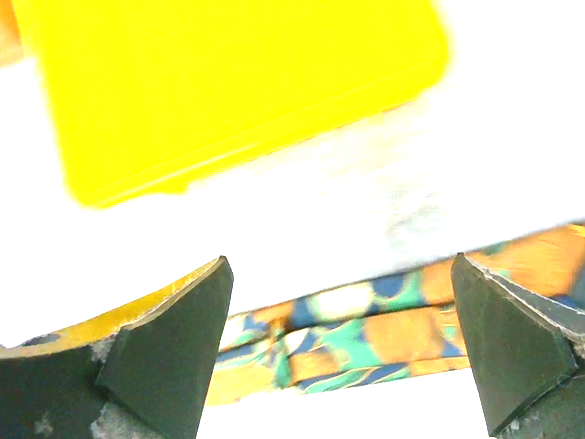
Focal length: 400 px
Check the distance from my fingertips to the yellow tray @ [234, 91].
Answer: That's about 0.201 m.
